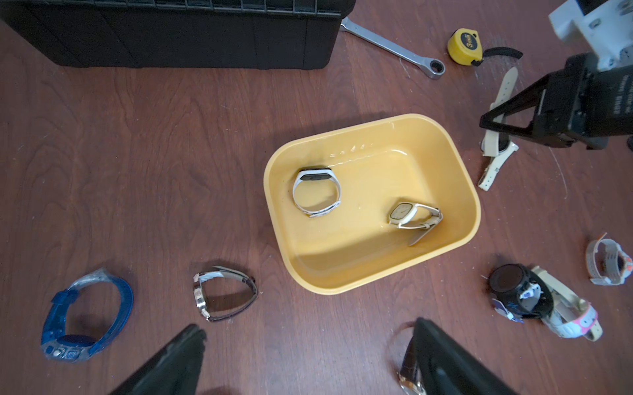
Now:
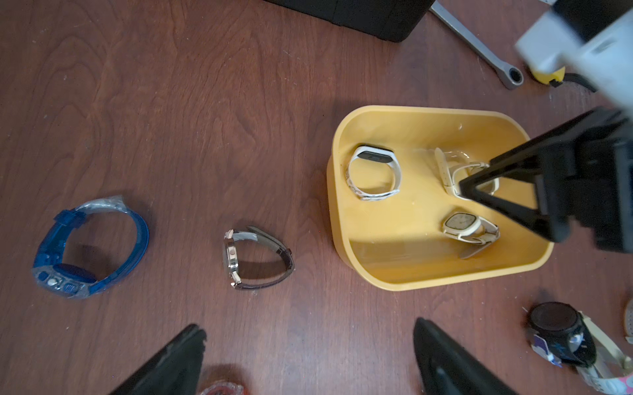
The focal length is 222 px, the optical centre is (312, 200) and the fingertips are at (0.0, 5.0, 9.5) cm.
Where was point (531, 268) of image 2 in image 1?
[469, 239]
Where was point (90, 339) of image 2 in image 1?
[99, 391]
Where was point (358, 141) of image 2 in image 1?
[298, 167]
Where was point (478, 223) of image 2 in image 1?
[414, 210]
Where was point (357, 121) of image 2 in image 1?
[285, 155]
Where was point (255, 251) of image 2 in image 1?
[225, 285]
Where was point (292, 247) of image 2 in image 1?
[256, 273]
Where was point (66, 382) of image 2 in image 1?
out of view
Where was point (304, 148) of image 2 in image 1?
[253, 184]
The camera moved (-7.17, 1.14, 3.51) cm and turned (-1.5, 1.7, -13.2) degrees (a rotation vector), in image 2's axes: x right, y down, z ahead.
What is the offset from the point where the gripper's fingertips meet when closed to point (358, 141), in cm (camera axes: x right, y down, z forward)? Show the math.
Same point in image 1: (298, 167)
Lens distortion: small
With the camera's turn undone = (298, 167) rotated by (1.5, -1.7, 13.2) degrees = (300, 158)
Parallax in x = 300 - 358 = -58 px
Pixels from centre = 300 - 312 = -12 px
Depth = (focal length · move right - pixels from centre · move ahead) / parallax = (222 · (-7.17) - (-12) · 3.51) / (-58) = (-1591.74 - (-42.12)) / (-58) = -1549.62 / (-58) = 26.7 cm
Right of the camera ≈ 5.5 cm
Down from the camera ≈ -6.7 cm
From the fingertips = (right, down, depth) - fingertips = (5.5, -6.7, 26.7) - (0.0, 5.0, 9.5) = (5.5, -11.7, 17.2) cm
Would the fingertips close on that exact spot? no
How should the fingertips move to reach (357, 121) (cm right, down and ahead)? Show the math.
Same point in image 1: (285, 155)
Lens distortion: small
With the camera's turn undone = (285, 155) rotated by (1.5, -1.7, 13.2) degrees = (290, 143)
Parallax in x = 290 - 357 = -67 px
Pixels from centre = 290 - 312 = -22 px
Depth = (focal length · move right - pixels from centre · move ahead) / parallax = (222 · (-7.17) - (-22) · 3.51) / (-67) = (-1591.74 - (-77.22)) / (-67) = -1514.52 / (-67) = 22.6 cm
Right of the camera ≈ 4.5 cm
Down from the camera ≈ -7.5 cm
From the fingertips = (right, down, depth) - fingertips = (4.5, -7.5, 22.6) - (0.0, 5.0, 9.5) = (4.5, -12.5, 13.1) cm
Would the fingertips close on that exact spot? no
